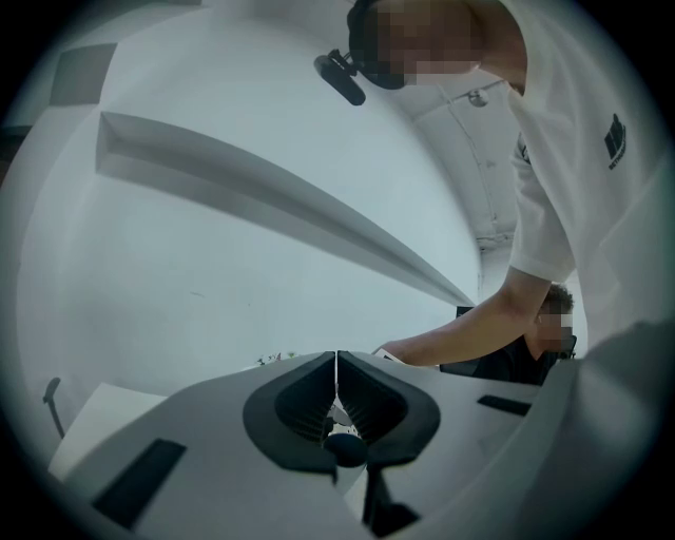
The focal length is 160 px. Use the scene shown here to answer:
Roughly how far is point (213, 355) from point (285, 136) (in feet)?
2.747

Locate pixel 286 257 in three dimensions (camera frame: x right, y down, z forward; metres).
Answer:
(-0.220, -0.053, 0.625)

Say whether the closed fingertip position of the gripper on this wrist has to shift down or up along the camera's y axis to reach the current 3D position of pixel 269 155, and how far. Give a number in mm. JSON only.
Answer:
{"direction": "up", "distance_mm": 437}

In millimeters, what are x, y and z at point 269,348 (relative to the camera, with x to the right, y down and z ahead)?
(-278, 304, 556)

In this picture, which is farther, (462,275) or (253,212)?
(462,275)

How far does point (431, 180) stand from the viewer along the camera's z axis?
137.9cm

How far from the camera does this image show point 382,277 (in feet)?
3.229

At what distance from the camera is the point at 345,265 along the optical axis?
809 millimetres

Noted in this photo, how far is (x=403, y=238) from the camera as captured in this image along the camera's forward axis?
34.35 inches

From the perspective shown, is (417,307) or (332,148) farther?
(417,307)

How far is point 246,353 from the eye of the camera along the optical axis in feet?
1.644

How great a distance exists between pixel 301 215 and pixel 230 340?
574mm

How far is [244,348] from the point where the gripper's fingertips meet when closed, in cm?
58.2

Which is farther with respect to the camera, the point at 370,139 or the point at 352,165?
the point at 370,139

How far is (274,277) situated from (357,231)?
491 mm

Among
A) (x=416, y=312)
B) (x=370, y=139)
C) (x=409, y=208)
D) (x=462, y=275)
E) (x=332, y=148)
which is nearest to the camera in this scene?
(x=332, y=148)

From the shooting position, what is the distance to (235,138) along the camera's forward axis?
364mm

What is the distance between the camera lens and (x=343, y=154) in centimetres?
64.0

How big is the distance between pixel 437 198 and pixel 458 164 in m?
1.221

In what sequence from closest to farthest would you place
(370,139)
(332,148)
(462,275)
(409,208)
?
(332,148) < (370,139) < (409,208) < (462,275)

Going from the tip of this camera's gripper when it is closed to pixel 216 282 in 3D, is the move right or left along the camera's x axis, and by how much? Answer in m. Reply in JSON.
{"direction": "left", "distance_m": 0.434}

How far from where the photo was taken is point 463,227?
213.8 cm

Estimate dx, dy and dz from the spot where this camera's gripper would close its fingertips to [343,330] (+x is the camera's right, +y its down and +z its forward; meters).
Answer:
(0.006, 0.249, 0.665)

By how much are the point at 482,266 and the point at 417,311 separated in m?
4.034

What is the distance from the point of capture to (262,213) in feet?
1.874

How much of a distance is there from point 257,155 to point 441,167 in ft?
7.891

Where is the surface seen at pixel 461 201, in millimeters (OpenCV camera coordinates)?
(2195, -1257, 2351)
